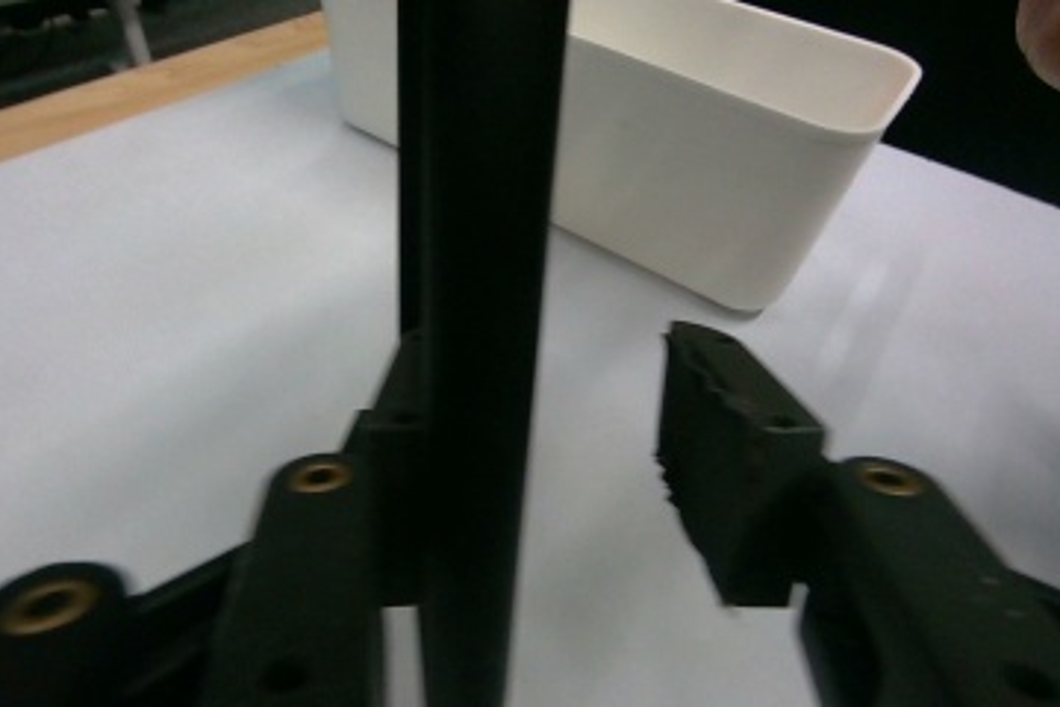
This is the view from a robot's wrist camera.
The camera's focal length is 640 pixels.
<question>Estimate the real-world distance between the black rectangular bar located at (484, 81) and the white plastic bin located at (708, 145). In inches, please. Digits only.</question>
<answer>8.2</answer>
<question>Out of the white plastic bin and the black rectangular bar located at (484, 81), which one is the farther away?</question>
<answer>white plastic bin</answer>
